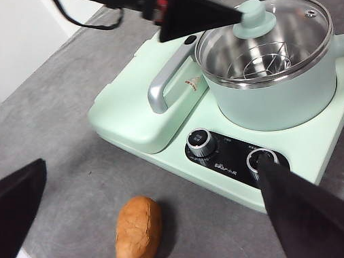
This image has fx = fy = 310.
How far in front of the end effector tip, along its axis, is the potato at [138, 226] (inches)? 7.6
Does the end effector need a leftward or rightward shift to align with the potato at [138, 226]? left
